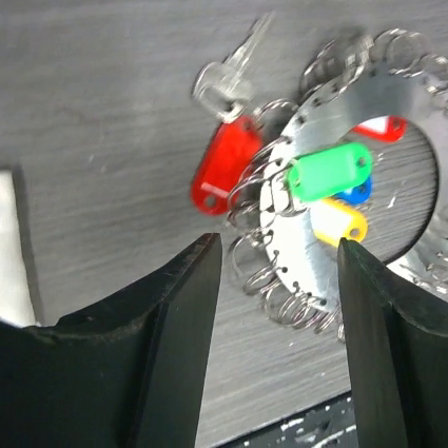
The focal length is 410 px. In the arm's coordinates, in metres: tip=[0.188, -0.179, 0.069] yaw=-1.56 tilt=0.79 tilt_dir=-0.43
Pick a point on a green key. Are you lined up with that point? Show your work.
Green key: at (327, 173)
Where the gripper would land if it went straight down: (232, 212)
Error right in the picture ≈ 0.044 m
Error up in the picture ≈ 0.019 m
Picture right, in the arm's axes = (cos(yaw), sin(yaw)) = (cos(-1.56), sin(-1.56)) = (0.011, -1.000)
Picture up, in the arm's axes = (-sin(yaw), cos(yaw)) = (1.000, 0.011)
Move = error right · picture right + error up · picture up = 0.044 · (0.011, -1.000) + 0.019 · (1.000, 0.011) = (0.019, -0.044) m
Target = tip + move = (0.188, -0.179) + (0.019, -0.044) = (0.207, -0.223) m
Distance to move = √(0.019² + (-0.044)²) = 0.048 m
Lined up (within 0.02 m)? 0.048 ≥ 0.02, so no
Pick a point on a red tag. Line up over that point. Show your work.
Red tag: at (235, 144)
Where the gripper would land if it went straight down: (232, 212)
Error right in the picture ≈ 0.001 m
Error up in the picture ≈ 0.032 m
Picture right, in the arm's axes = (cos(yaw), sin(yaw)) = (cos(-1.56), sin(-1.56)) = (0.011, -1.000)
Picture up, in the arm's axes = (-sin(yaw), cos(yaw)) = (1.000, 0.011)
Move = error right · picture right + error up · picture up = 0.001 · (0.011, -1.000) + 0.032 · (1.000, 0.011) = (0.032, -0.001) m
Target = tip + move = (0.188, -0.179) + (0.032, -0.001) = (0.220, -0.180) m
Distance to move = √(0.032² + (-0.001)²) = 0.032 m
Lined up to begin with (within 0.02 m)? 0.032 ≥ 0.02, so no
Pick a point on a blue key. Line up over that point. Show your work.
Blue key: at (354, 195)
Where the gripper would land if it went straight down: (232, 212)
Error right in the picture ≈ 0.065 m
Error up in the picture ≈ 0.005 m
Picture right, in the arm's axes = (cos(yaw), sin(yaw)) = (cos(-1.56), sin(-1.56)) = (0.011, -1.000)
Picture up, in the arm's axes = (-sin(yaw), cos(yaw)) = (1.000, 0.011)
Move = error right · picture right + error up · picture up = 0.065 · (0.011, -1.000) + 0.005 · (1.000, 0.011) = (0.006, -0.065) m
Target = tip + move = (0.188, -0.179) + (0.006, -0.065) = (0.194, -0.244) m
Distance to move = √(0.006² + (-0.065)²) = 0.065 m
Lined up to begin with (within 0.02 m)? 0.065 ≥ 0.02, so no
